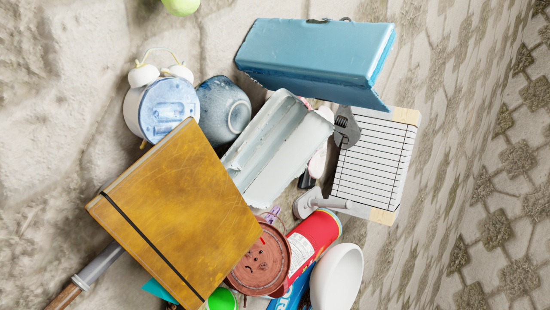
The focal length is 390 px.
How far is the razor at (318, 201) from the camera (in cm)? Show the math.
Edge pixels: (293, 214), (351, 201)
Actual span across the line of sight ~ 12.5 cm
Span in pixels = sqrt((351 - 293)**2 + (214 - 201)**2) = 59 px
Distance from the camera = focal length * actual span / span in pixels = 390 * 12.5 / 59 = 82.6 cm
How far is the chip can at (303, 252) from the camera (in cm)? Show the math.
Edge pixels: (339, 219), (268, 295)
Actual span across the line of sight ~ 21.3 cm
Span in pixels = sqrt((339 - 268)**2 + (295 - 219)**2) = 104 px
Distance from the camera = focal length * actual span / span in pixels = 390 * 21.3 / 104 = 79.9 cm
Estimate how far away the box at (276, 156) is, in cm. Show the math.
Edge pixels: (316, 110), (244, 201)
Actual span across the line of sight ~ 18.9 cm
Span in pixels = sqrt((316 - 244)**2 + (201 - 110)**2) = 116 px
Distance from the camera = focal length * actual span / span in pixels = 390 * 18.9 / 116 = 63.5 cm
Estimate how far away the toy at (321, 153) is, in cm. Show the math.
Edge pixels: (305, 98), (316, 179)
Actual span across the line of sight ~ 15.3 cm
Span in pixels = sqrt((316 - 305)**2 + (179 - 98)**2) = 82 px
Distance from the camera = focal length * actual span / span in pixels = 390 * 15.3 / 82 = 72.8 cm
